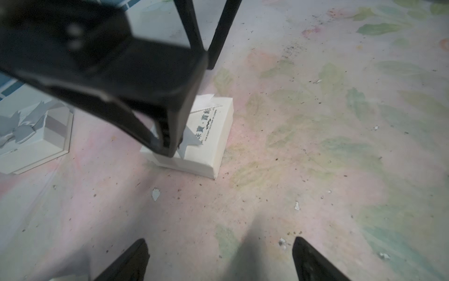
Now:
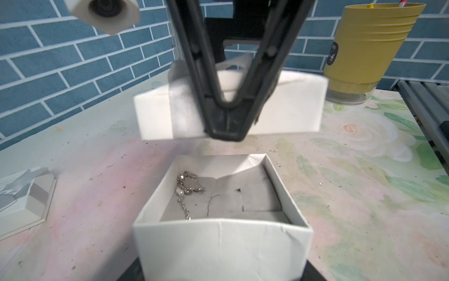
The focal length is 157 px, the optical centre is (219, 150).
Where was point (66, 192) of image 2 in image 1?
[82, 126]
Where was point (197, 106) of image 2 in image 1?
moved
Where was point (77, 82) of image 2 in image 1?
out of view
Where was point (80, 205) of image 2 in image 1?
[96, 139]
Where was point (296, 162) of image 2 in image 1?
[344, 98]
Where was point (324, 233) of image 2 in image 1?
[365, 190]
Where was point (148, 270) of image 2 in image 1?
moved
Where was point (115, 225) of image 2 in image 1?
[127, 161]
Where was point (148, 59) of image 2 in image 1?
out of view
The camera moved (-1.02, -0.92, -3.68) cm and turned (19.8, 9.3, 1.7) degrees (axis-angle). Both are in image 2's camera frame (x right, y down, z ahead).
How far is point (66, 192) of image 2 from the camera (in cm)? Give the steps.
Match in image 1: (82, 126)
Lens distortion: small
Corrected for the turn = (82, 126) rotated by (-19.8, -9.3, -1.7) degrees = (27, 187)
Parallax in x = 27 - 66 = -39 px
Pixels from centre = 27 - 219 = -192 px
Depth = (focal length * move right - pixels from centre * move ahead) / parallax = (157 * (-1.02) - (-192) * (-3.68)) / (-39) = (-160.14 - 706.56) / (-39) = -866.7 / (-39) = 22.2 cm
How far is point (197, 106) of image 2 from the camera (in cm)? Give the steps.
Match in image 1: it moved, so can't triangulate
Depth: about 7.0 cm
